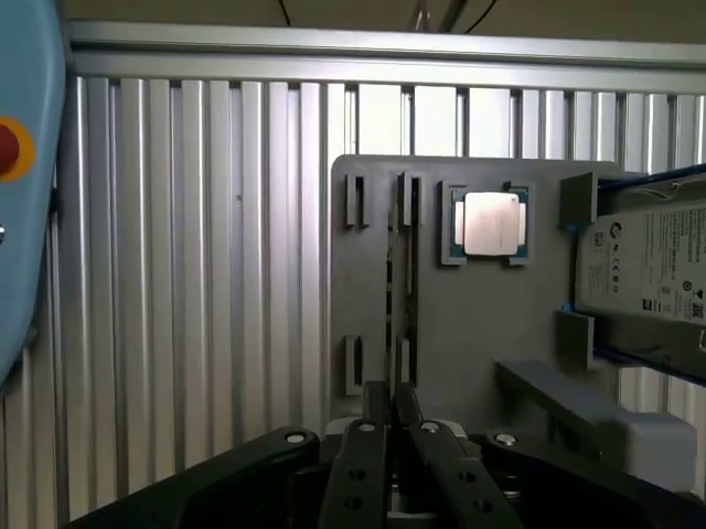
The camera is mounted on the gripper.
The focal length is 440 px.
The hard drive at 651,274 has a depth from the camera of 23.5 cm.
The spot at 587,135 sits 31.6 cm from the camera.
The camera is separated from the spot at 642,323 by 24.2 cm.
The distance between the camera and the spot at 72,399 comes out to 29.3 cm.
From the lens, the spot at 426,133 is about 30.7 cm away.
